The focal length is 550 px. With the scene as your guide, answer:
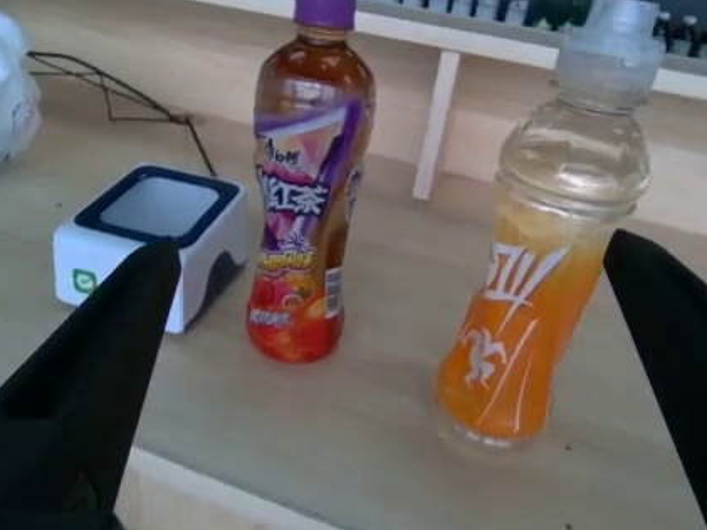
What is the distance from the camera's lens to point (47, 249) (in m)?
0.450

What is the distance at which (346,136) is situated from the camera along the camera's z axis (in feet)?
0.886

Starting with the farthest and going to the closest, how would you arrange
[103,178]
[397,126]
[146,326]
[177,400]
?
[397,126], [103,178], [177,400], [146,326]

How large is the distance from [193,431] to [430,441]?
139 mm

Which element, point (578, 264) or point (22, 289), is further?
point (22, 289)

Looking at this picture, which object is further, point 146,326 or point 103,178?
point 103,178

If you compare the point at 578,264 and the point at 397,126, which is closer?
the point at 578,264

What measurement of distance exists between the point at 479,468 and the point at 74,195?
445mm

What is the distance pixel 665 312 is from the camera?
100 millimetres

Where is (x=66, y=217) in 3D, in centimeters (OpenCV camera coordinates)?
(-25.8, -4.3, 49.3)

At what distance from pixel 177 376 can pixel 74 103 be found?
1.830 feet

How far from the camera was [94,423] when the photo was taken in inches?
3.16

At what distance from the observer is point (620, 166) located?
0.206 meters

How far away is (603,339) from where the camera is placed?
423mm

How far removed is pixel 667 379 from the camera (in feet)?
0.324

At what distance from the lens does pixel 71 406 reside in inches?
2.98

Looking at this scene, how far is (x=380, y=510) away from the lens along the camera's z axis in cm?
28.6

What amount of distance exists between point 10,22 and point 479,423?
61.9 centimetres

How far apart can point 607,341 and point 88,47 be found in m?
0.786

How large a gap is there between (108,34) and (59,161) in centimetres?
28.5

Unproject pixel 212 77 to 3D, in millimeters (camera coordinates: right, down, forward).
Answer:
(-192, -256, 753)

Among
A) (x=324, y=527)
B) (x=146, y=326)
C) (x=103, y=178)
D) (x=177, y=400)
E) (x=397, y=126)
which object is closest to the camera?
(x=146, y=326)

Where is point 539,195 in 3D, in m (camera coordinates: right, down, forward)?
(0.070, -0.026, 0.207)
